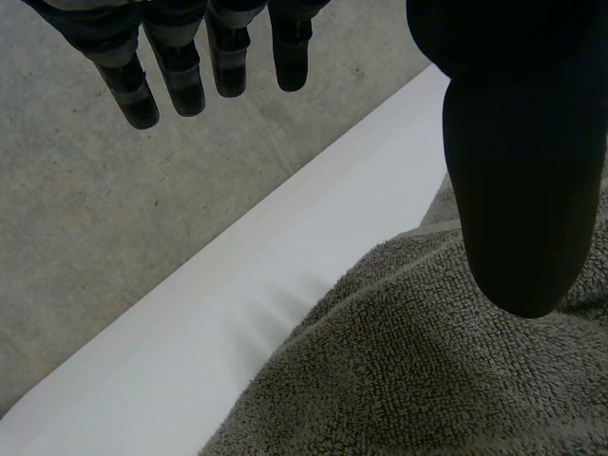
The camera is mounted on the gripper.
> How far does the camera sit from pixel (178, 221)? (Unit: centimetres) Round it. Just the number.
58
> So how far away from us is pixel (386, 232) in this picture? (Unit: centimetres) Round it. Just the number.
33
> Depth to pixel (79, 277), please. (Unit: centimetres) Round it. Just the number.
53
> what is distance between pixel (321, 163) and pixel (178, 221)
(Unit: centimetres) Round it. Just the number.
24
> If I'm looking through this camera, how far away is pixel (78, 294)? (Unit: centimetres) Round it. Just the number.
53
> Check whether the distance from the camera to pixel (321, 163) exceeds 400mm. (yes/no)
Yes.
